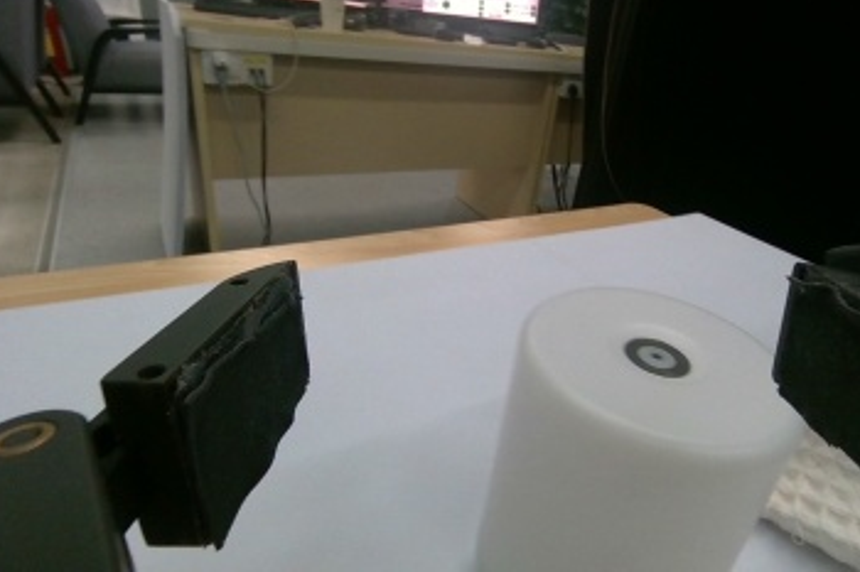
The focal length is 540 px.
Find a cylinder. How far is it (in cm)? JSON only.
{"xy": [630, 435], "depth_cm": 14.4}
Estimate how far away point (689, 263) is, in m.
0.53
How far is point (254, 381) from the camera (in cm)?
8.1
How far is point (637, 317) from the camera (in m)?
0.19
